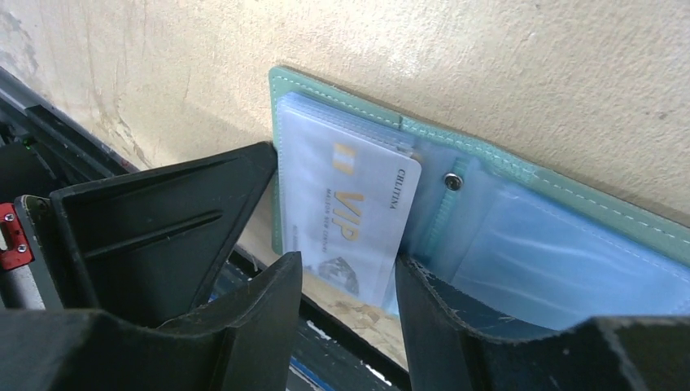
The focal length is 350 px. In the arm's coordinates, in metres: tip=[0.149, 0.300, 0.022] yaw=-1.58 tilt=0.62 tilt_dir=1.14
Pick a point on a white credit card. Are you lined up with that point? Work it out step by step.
White credit card: at (357, 204)
Going straight down, the gripper lands at: (356, 253)
Offset right in the picture ≈ 0.001 m
Offset up in the picture ≈ 0.026 m
Picture right, in the arm's axes = (cos(yaw), sin(yaw)) = (cos(-1.58), sin(-1.58)) = (-0.009, -1.000)
Picture up, in the arm's axes = (-sin(yaw), cos(yaw)) = (1.000, -0.009)
Move = offset right × picture right + offset up × picture up = 0.001 × (-0.009, -1.000) + 0.026 × (1.000, -0.009) = (0.026, -0.001) m
New position = tip + move = (0.149, 0.300) + (0.026, -0.001) = (0.175, 0.299) m
Length of the move = √(0.026² + (-0.001)²) = 0.026 m
Lined up (within 0.02 m)? 0.026 ≥ 0.02, so no
